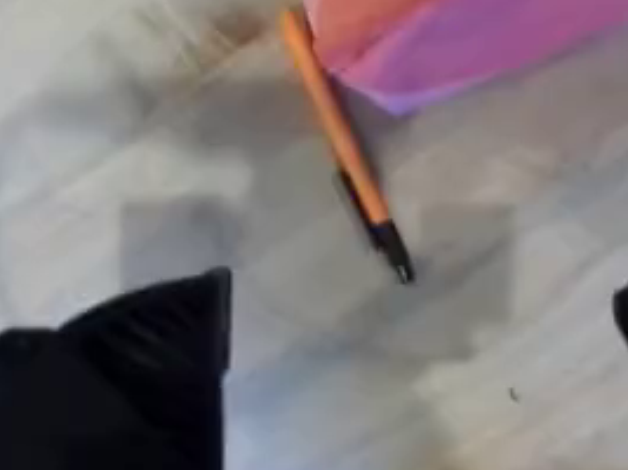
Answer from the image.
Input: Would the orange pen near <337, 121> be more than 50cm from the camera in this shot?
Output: no
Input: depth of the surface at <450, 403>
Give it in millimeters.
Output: 442mm
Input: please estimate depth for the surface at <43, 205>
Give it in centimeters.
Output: 40.9cm
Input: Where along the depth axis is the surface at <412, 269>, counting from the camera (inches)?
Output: 17.1in
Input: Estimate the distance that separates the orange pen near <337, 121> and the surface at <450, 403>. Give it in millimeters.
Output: 154mm
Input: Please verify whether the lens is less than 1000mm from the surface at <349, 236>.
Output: yes
